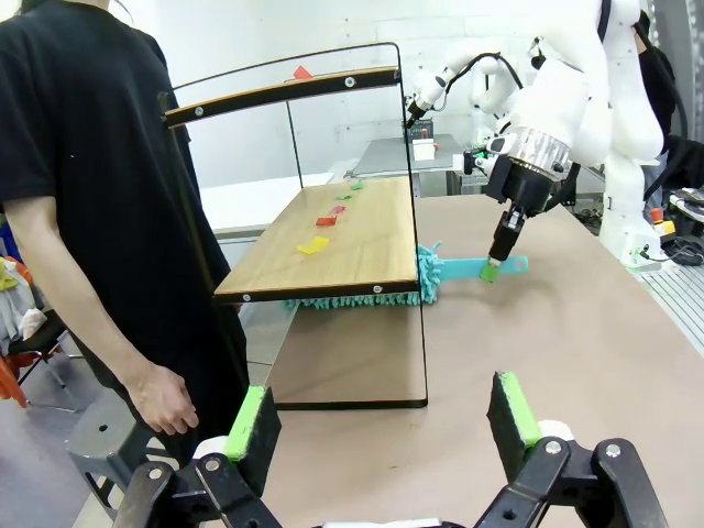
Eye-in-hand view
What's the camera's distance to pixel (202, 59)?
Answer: 226.0 cm from the camera.
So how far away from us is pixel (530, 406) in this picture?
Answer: That's 39.1 cm.
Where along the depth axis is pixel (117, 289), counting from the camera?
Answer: The camera is 48.6 cm from pixel (117, 289).
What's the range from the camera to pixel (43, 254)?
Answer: Around 37.6 cm.
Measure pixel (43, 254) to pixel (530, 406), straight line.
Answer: 59.1 cm or so.
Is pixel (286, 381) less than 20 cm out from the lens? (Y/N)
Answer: N
